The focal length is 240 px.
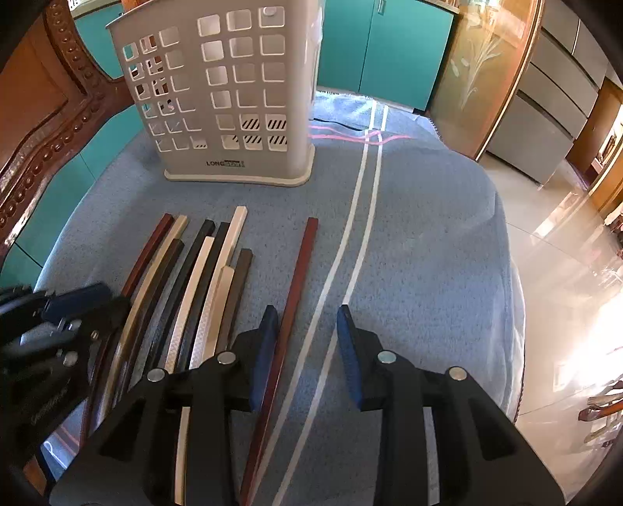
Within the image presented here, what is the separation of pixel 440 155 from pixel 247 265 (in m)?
0.18

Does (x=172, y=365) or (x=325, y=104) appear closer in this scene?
(x=172, y=365)

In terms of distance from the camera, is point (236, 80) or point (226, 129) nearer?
point (236, 80)

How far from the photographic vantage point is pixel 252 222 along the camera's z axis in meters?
0.16

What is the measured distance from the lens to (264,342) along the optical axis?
9.2 centimetres

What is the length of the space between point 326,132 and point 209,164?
118 mm

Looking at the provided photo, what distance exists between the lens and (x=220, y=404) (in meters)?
0.06

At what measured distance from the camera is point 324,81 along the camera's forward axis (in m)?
1.18

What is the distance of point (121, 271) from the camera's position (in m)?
0.13

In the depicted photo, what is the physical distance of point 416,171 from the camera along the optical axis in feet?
0.58

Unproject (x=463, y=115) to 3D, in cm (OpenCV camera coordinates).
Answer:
(64.6, -57.2, 72.1)

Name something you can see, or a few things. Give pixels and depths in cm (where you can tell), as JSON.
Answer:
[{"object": "lone red-brown chopstick", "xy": [300, 280], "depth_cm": 13.7}, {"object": "tiled floor", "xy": [564, 233]}]

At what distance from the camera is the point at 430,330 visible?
0.12 metres

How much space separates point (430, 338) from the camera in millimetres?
118

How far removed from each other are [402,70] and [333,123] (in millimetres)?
1283

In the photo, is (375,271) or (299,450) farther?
(375,271)

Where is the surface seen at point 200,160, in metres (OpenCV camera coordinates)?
(-0.086, -0.074, 0.168)

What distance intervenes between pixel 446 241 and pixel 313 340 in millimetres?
111
